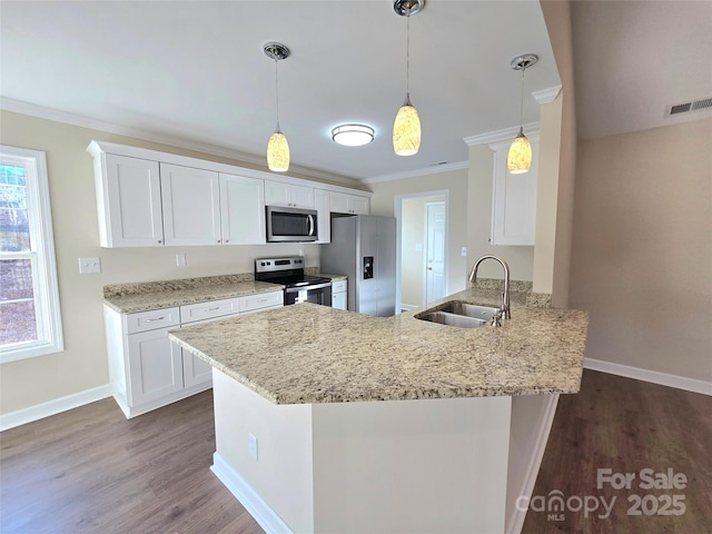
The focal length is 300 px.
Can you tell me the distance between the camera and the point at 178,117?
2492 mm

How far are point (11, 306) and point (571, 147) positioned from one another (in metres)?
4.71

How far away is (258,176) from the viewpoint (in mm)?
3426

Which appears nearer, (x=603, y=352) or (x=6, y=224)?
(x=6, y=224)

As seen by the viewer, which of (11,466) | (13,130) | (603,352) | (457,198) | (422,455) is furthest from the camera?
(457,198)

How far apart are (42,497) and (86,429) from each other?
66 centimetres

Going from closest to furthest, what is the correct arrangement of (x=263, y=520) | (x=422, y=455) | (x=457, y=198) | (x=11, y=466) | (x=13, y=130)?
(x=422, y=455)
(x=263, y=520)
(x=11, y=466)
(x=13, y=130)
(x=457, y=198)

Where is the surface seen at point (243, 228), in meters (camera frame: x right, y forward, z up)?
(-1.25, 3.34, 0.42)

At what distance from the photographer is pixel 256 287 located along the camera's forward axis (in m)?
3.24

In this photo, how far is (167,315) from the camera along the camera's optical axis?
250 centimetres

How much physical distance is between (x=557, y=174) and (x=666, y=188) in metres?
1.73

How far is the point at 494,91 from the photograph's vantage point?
2.04 meters

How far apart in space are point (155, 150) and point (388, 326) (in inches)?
112

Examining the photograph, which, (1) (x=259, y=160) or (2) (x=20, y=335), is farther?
(1) (x=259, y=160)

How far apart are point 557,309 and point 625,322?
1.77m

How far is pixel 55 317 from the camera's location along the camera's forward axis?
245 cm

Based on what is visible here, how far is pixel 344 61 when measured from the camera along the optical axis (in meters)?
1.71

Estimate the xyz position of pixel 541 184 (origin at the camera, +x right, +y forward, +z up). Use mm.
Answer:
(1272, 2074, 569)

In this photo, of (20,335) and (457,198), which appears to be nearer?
(20,335)

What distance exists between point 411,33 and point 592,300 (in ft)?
10.6

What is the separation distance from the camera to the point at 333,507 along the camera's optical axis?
3.92 ft

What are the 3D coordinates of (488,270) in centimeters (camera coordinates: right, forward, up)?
(128, 291, -4)

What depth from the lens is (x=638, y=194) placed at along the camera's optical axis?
2.93 meters
